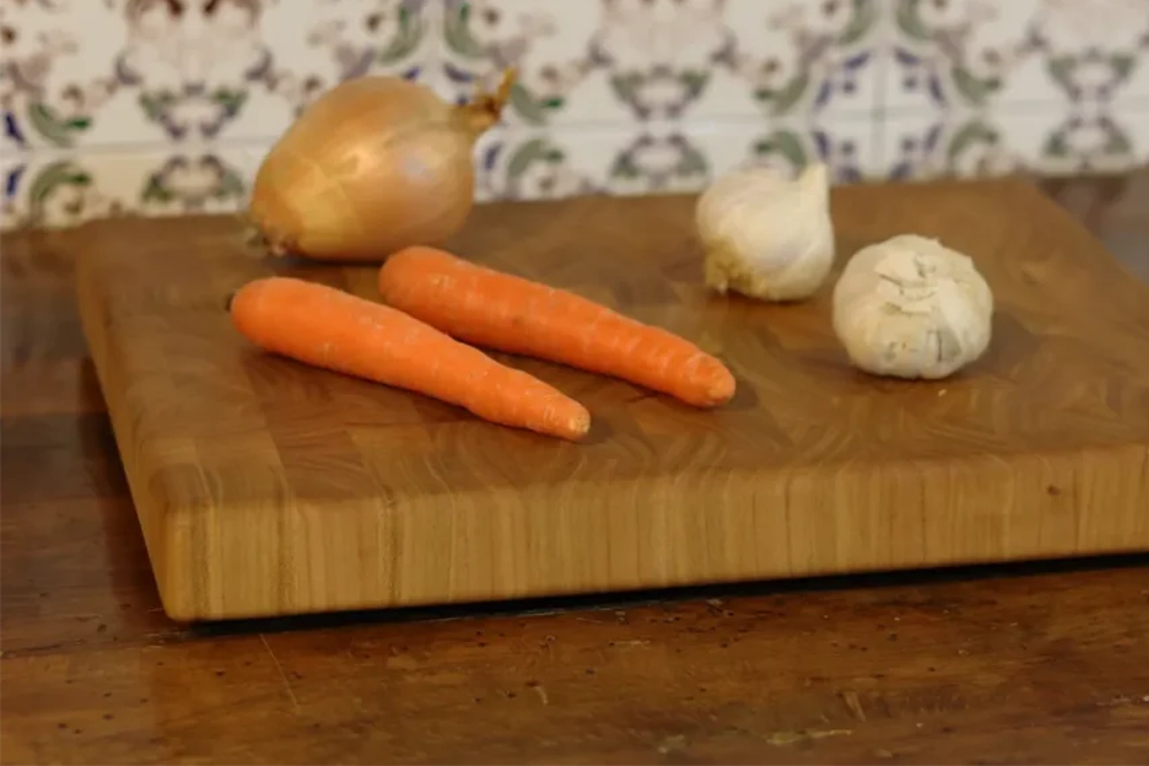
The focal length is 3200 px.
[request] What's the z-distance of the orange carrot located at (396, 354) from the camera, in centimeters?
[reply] 114.8 centimeters or so.
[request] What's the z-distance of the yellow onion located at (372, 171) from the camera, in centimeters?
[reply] 125.1 centimeters or so.
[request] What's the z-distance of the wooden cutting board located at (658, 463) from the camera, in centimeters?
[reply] 108.6 centimeters or so.
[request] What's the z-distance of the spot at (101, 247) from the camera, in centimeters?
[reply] 130.1 centimeters or so.
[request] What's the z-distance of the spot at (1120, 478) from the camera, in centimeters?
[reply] 110.4 centimeters or so.
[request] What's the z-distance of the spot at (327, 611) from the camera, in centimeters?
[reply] 106.7 centimeters or so.
